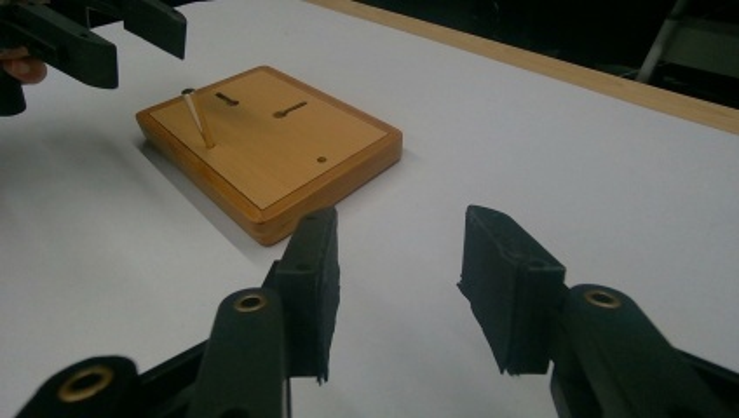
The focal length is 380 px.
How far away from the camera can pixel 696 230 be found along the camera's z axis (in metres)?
0.223

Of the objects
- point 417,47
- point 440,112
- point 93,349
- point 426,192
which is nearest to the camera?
point 93,349

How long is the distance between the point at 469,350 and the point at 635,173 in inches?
7.38

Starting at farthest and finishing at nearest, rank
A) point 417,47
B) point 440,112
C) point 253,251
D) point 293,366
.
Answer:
point 417,47
point 440,112
point 253,251
point 293,366

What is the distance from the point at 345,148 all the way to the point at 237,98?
11.4cm

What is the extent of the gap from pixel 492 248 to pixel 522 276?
0.035 feet

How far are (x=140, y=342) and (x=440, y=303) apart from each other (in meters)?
0.143

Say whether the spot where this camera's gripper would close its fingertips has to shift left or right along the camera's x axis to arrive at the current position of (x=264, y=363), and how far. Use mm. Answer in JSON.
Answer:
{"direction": "left", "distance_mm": 24}

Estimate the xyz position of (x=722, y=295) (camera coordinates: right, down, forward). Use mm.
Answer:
(180, 44, 191)

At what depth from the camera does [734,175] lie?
0.259 metres

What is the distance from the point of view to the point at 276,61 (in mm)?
394

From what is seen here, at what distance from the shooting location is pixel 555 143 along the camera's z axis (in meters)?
0.287

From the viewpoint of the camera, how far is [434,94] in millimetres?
341

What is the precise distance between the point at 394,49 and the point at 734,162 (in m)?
0.309

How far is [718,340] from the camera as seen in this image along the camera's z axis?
174mm

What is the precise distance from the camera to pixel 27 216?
0.763ft

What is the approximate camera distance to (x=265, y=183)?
0.224 meters

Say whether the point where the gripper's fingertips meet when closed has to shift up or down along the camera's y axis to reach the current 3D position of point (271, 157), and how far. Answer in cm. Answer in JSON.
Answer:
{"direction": "up", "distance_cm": 3.9}

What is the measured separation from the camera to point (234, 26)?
464 millimetres

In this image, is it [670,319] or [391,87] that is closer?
[670,319]

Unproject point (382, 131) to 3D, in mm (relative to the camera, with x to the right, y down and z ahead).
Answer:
(9, -53, 261)

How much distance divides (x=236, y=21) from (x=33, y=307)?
407 millimetres

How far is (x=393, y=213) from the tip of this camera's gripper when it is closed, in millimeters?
122

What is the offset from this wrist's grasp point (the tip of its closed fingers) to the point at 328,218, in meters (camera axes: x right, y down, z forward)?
(-0.019, -0.004, -0.018)

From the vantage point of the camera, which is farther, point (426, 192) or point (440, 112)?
point (440, 112)

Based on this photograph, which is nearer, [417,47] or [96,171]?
[96,171]

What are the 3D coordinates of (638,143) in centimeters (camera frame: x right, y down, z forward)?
(20.5, -4.9, 28.6)
